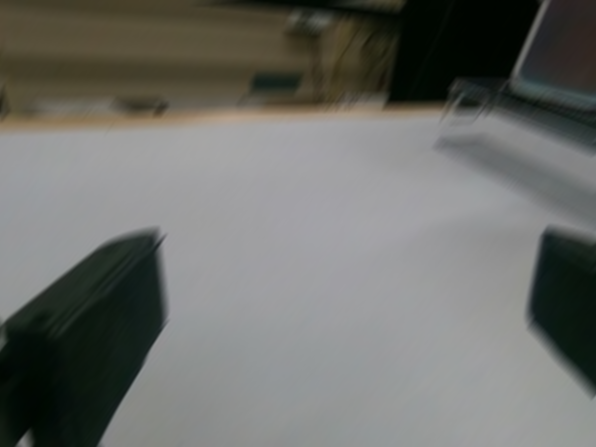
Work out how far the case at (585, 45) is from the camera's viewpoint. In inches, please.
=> 10.5 inches, roughly.
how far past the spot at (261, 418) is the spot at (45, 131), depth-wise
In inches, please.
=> 8.1 inches, approximately.
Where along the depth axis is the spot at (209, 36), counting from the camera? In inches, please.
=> About 54.6 inches from the camera.
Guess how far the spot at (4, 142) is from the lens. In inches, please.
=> Looks like 13.4 inches.
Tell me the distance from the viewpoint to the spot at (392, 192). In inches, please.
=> It's 14.3 inches away.
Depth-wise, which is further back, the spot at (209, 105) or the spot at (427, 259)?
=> The spot at (209, 105), it's more distant.
